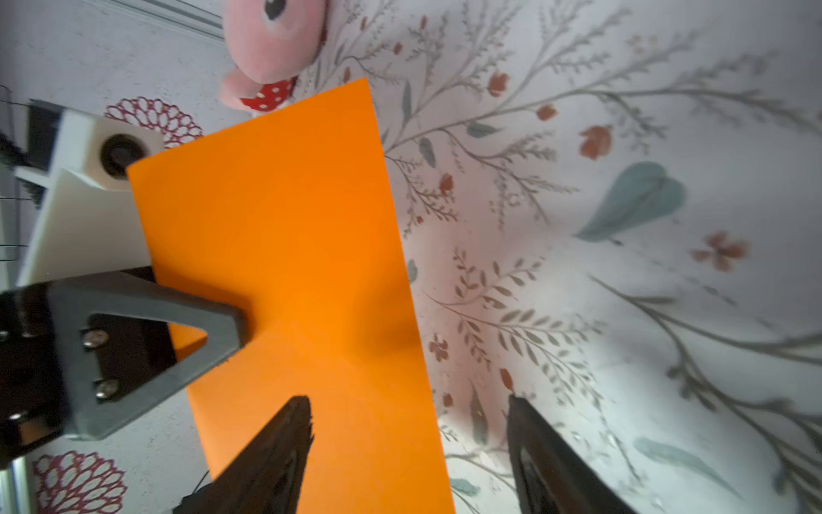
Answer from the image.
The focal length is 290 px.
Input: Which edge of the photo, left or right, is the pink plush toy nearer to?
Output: left
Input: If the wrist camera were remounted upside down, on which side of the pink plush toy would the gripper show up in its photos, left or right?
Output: left
